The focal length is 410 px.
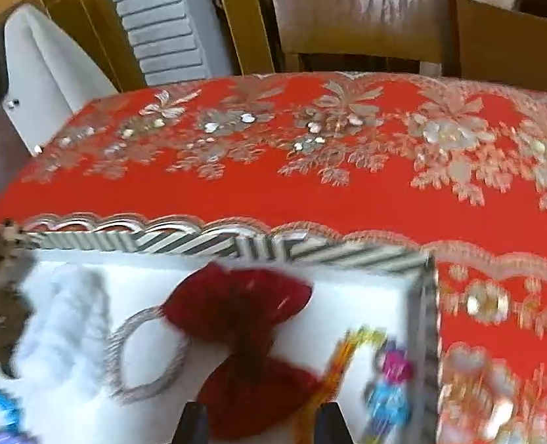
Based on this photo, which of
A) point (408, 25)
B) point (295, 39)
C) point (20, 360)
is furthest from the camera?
point (295, 39)

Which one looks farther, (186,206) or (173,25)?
(173,25)

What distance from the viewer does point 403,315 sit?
0.699ft

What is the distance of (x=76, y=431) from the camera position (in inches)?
7.55

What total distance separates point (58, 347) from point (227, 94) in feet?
1.104

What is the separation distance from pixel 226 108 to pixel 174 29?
64.7cm

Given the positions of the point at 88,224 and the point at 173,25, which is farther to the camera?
the point at 173,25

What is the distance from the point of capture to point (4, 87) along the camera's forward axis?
2.222ft

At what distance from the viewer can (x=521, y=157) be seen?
30.3 cm

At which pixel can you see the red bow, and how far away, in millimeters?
(244, 333), 201 millimeters

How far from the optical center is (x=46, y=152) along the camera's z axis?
45.3cm

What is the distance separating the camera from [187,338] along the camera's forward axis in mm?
223

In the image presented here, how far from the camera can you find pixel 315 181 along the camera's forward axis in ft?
1.014

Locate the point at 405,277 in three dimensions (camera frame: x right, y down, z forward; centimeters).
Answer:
(7.2, 2.8, 21.2)

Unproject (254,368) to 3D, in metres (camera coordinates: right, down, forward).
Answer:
(-0.009, 0.071, 0.188)

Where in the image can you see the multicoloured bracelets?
(382,392)

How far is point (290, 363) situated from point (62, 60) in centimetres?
74.5

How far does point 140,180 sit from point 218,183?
8.0cm

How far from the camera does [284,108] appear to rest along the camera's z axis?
397mm
